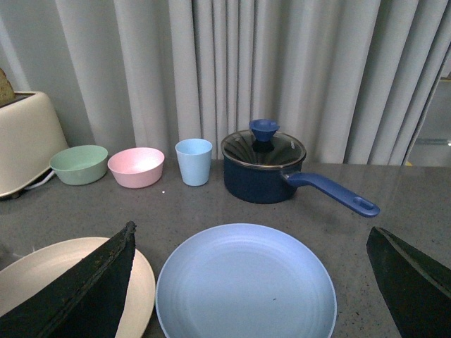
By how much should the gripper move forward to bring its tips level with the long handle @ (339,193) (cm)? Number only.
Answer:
26.5
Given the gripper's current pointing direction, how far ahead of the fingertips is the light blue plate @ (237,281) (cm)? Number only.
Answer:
18.2
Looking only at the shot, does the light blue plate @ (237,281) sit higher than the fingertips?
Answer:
no
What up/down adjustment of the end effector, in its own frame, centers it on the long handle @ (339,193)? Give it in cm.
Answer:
16.2 down
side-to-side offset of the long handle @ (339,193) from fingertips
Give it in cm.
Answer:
15.8 to the right
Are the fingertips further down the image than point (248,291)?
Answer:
no
